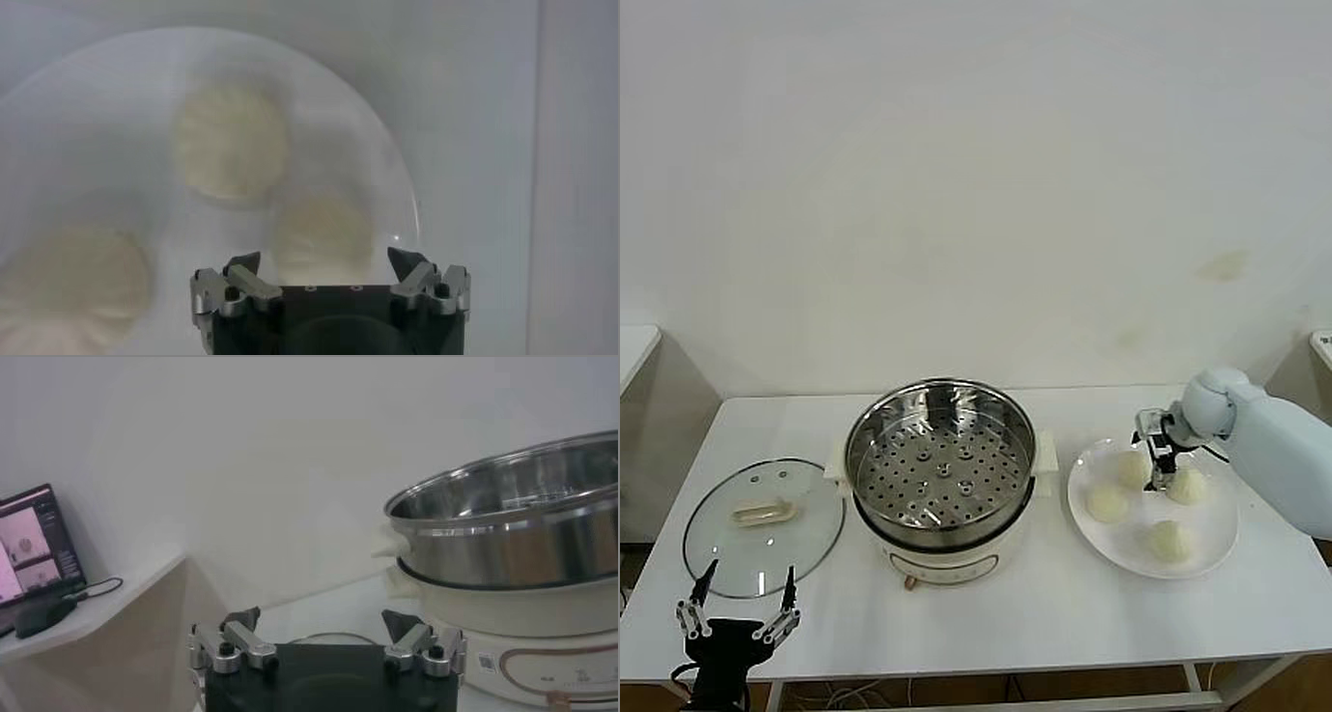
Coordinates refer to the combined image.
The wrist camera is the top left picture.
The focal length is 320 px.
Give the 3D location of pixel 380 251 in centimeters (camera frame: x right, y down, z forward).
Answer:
(5.8, 5.6, 26.4)

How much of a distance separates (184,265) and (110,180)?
74 millimetres

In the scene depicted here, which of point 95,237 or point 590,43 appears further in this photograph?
point 590,43

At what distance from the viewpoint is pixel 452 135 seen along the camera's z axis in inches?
11.79

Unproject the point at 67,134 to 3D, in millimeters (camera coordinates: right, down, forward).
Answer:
(-148, -30, 191)

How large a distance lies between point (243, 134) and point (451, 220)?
0.676 feet

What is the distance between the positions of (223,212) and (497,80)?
0.964 ft

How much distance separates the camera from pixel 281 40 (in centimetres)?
24.7

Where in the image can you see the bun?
(321, 234)

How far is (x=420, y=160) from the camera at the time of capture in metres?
0.29

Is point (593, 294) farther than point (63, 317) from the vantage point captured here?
Yes

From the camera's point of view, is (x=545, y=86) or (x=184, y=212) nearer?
(x=184, y=212)

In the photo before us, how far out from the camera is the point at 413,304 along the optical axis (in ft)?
0.49

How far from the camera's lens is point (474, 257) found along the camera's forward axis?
0.31m

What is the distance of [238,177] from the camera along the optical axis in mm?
231

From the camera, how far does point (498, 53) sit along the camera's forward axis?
0.32 metres

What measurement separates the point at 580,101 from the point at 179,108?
0.41 meters

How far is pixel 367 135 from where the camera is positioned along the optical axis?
25.1 centimetres
